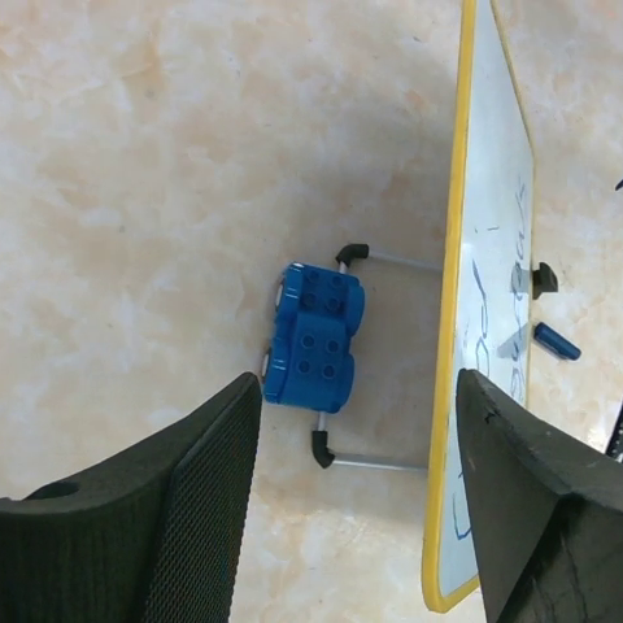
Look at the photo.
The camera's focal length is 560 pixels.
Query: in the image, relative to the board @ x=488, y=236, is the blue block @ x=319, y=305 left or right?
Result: left
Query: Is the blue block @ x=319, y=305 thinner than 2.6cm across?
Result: nope
